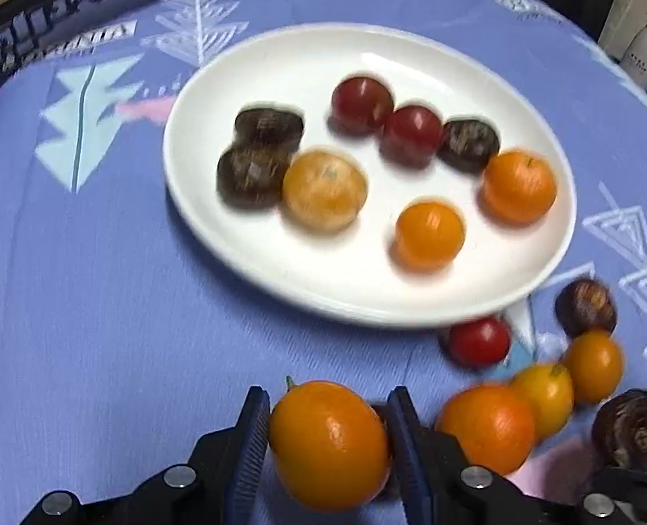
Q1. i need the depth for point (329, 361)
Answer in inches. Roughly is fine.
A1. 8 in

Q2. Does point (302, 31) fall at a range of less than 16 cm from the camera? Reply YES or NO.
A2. NO

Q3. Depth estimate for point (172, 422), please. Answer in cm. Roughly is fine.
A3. 17 cm

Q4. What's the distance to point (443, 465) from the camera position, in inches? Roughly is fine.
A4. 3 in

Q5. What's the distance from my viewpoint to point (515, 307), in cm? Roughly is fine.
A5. 22 cm

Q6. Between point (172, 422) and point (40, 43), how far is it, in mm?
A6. 407 mm

